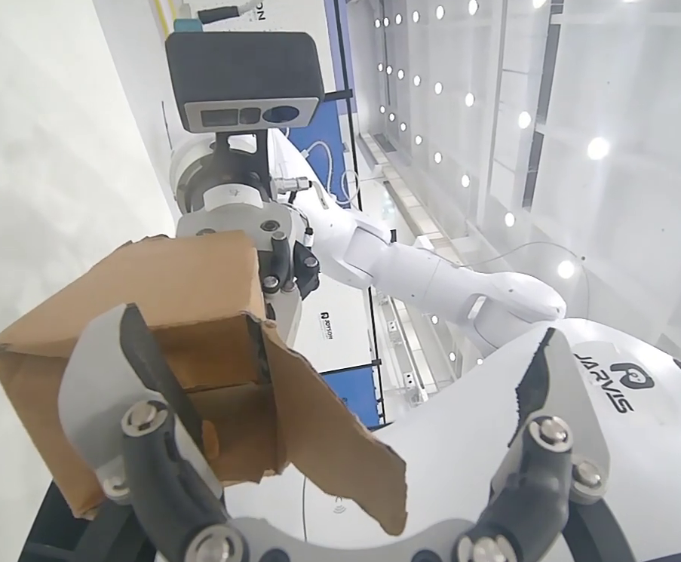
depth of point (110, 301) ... 131 mm
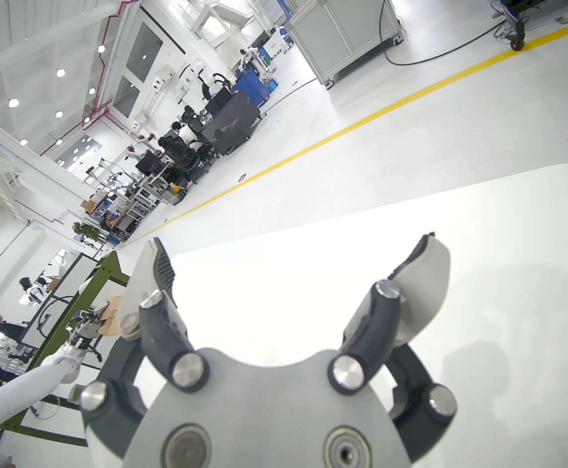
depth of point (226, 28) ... 4312 mm
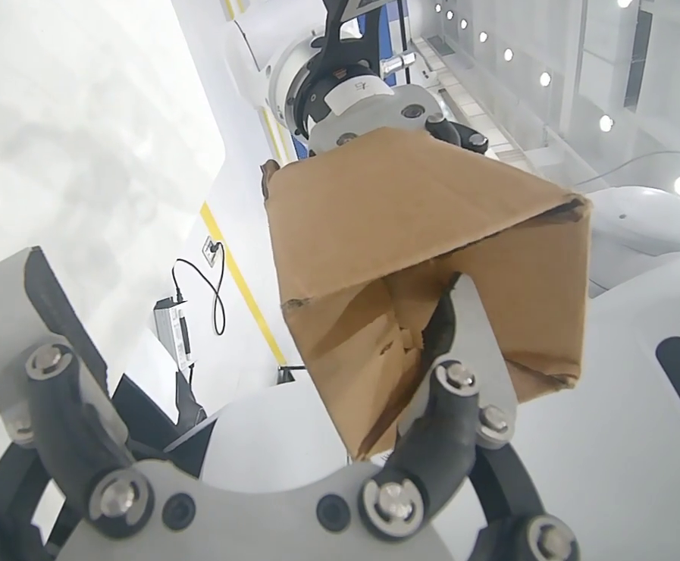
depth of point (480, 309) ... 114 mm
